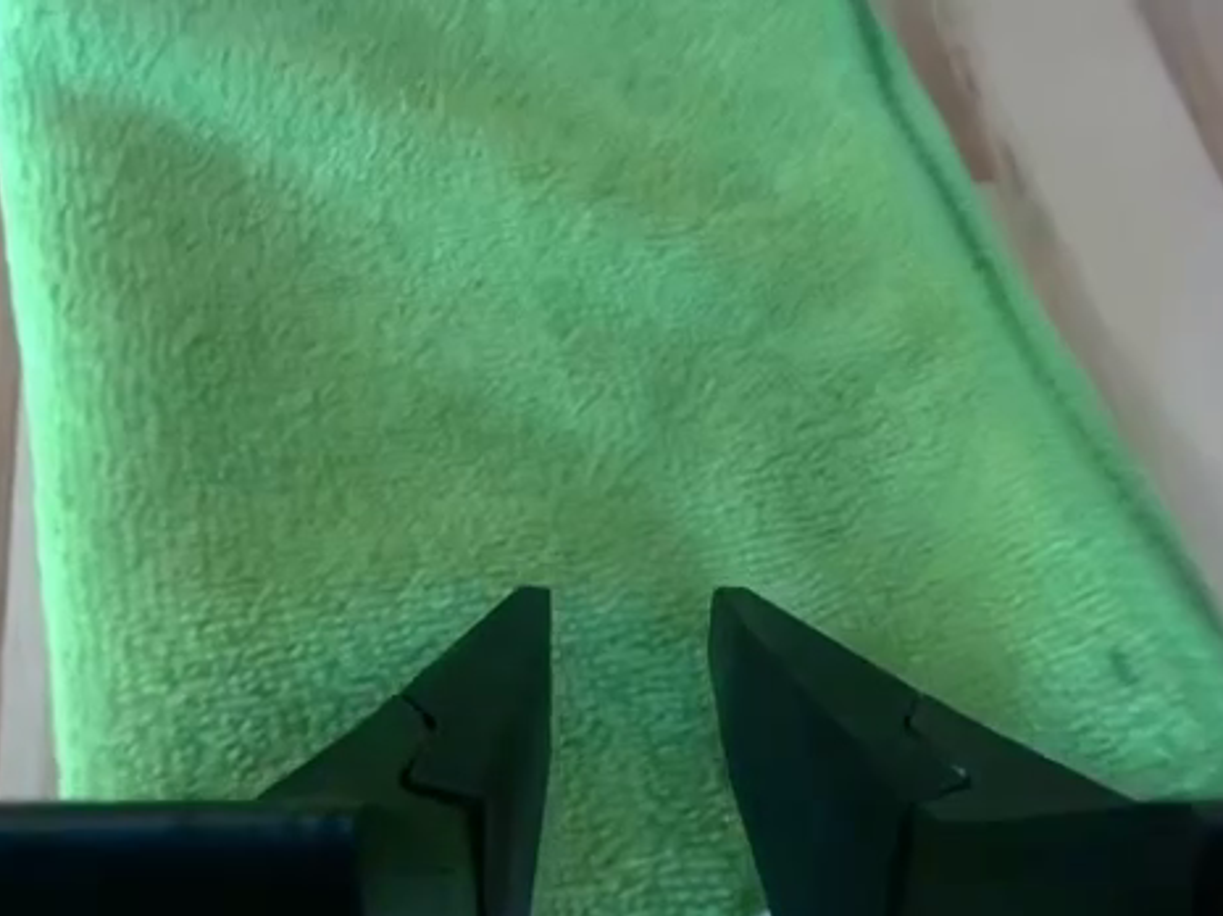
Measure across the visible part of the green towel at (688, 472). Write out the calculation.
True span ≈ 16.8 cm
Edge pixels: (38, 472), (1134, 472)
Apparent span = 1134 − 38 = 1096 px
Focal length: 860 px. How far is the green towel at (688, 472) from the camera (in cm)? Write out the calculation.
Distance = focal length × true span ÷ apparent span = 860 × 16.8 ÷ 1096 = 13.2 cm
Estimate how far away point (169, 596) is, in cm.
11.6
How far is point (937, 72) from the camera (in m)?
0.168
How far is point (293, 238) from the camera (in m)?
0.139
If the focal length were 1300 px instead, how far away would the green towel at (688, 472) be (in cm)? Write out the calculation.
Distance = focal length × true span ÷ apparent span = 1300 × 16.8 ÷ 1096 = 19.9 cm
